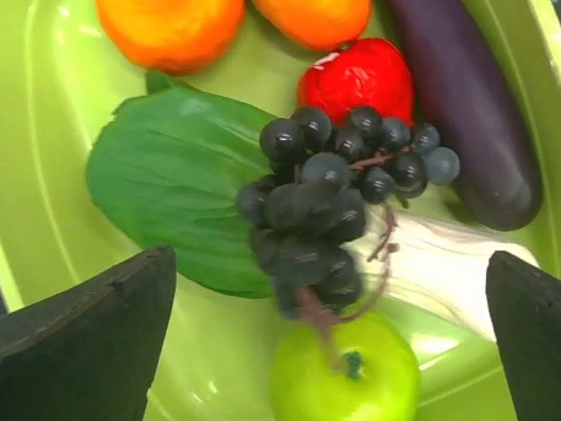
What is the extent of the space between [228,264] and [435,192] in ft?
0.414

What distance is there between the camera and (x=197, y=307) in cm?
33.3

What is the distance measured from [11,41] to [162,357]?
7.89 inches

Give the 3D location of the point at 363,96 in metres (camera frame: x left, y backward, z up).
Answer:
(-0.043, -0.264, 0.058)

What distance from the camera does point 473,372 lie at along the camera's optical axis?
295 millimetres

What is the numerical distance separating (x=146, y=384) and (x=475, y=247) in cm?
17.7

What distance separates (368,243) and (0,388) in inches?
7.56

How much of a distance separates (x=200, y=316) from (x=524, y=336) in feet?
0.797

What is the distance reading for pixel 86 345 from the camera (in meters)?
0.103

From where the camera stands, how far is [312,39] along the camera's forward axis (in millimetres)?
274

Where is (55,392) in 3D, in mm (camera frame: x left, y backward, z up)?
(37, -93, -30)

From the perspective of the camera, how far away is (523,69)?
244 millimetres

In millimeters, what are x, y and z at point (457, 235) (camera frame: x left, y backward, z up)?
(-89, -260, -12)

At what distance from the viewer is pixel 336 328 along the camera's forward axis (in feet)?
0.832

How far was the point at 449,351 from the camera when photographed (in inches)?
11.97

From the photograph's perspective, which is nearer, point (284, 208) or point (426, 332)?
point (284, 208)

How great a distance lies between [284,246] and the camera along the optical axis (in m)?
0.211

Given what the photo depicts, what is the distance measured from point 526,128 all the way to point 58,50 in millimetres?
272

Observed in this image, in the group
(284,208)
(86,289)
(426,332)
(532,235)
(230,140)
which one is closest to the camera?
(86,289)

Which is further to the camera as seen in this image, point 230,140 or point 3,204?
point 3,204

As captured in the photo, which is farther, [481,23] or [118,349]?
[481,23]

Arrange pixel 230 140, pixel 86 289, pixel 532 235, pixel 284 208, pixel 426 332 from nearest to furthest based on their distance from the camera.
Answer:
1. pixel 86 289
2. pixel 284 208
3. pixel 230 140
4. pixel 532 235
5. pixel 426 332

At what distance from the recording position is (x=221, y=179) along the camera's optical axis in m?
0.250
